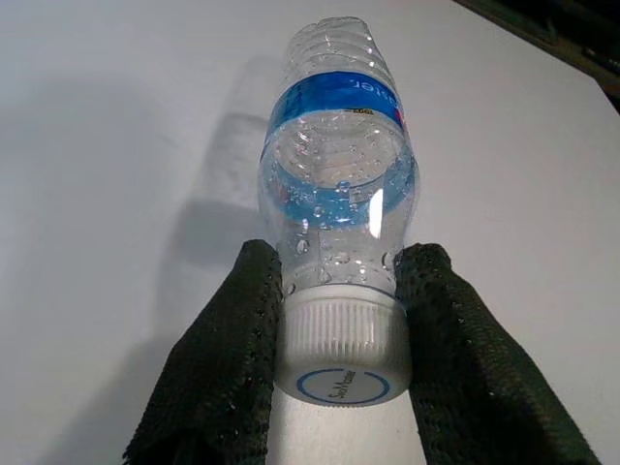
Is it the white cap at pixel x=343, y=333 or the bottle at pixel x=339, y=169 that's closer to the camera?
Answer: white cap
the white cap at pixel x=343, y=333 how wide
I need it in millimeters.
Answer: 27
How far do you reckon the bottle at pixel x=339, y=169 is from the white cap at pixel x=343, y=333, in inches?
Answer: 2.0
